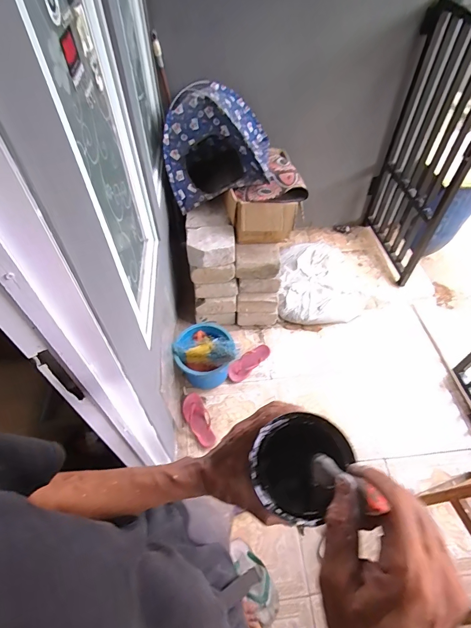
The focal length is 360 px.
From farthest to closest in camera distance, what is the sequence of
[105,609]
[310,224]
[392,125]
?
[310,224]
[392,125]
[105,609]

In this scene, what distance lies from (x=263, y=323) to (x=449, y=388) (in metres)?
0.89

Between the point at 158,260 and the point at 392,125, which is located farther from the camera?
the point at 392,125

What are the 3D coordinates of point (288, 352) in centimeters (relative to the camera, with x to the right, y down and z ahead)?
(25.3, 18.5, 171.1)

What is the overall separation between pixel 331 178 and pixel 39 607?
2.22 metres

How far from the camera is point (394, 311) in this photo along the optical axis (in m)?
1.82

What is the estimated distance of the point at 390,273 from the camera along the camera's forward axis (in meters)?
1.99

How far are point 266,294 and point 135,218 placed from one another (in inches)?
29.95

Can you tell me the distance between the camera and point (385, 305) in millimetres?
1833

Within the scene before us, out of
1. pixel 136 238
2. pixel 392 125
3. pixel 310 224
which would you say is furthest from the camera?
pixel 310 224

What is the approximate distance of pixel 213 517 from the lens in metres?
0.66

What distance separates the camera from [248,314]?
1.72 meters

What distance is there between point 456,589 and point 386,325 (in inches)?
67.49

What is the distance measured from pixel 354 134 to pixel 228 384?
4.821ft

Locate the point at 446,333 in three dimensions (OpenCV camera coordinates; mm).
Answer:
(1059, 100, 1788)

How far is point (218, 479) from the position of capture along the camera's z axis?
1.354 feet

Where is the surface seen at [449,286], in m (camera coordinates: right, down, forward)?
(1.316, -0.170, 2.193)

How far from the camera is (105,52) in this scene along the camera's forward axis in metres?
0.89

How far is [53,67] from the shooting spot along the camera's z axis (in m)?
0.56

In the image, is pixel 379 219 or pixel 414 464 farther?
pixel 379 219

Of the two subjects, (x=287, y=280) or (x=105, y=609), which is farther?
(x=287, y=280)

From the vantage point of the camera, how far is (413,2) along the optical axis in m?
1.41

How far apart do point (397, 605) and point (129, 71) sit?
1403mm
